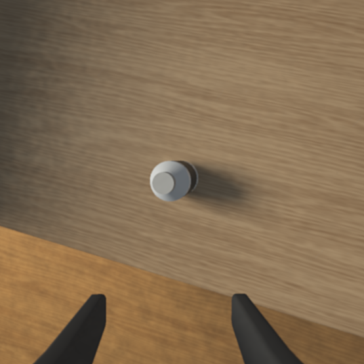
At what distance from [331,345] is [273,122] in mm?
1163

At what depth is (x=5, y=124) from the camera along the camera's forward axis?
0.610m

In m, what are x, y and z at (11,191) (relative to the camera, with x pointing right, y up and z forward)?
(-0.331, -0.018, 0.618)

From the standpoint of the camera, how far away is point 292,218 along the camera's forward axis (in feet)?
1.703

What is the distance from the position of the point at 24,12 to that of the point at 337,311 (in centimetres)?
75.3

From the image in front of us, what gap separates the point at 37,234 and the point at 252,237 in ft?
1.324

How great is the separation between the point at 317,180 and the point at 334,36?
0.222 m

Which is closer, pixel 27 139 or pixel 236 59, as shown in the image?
pixel 236 59

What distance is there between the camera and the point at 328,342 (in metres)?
1.279

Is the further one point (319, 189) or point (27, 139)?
point (27, 139)

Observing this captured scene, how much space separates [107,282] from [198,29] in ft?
4.007

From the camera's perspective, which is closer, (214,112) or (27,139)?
(214,112)

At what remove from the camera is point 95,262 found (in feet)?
4.772

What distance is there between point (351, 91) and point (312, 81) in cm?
5.9

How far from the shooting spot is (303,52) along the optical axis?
497mm

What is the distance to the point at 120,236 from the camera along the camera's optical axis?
22.85 inches

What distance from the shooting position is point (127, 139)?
0.564m

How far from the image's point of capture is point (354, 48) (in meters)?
0.483

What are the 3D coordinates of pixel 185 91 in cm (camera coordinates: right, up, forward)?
(0.7, 15.2, 53.8)

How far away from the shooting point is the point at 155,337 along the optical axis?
1.423 m

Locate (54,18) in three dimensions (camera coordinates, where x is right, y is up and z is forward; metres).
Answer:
(-0.229, 0.295, 0.574)
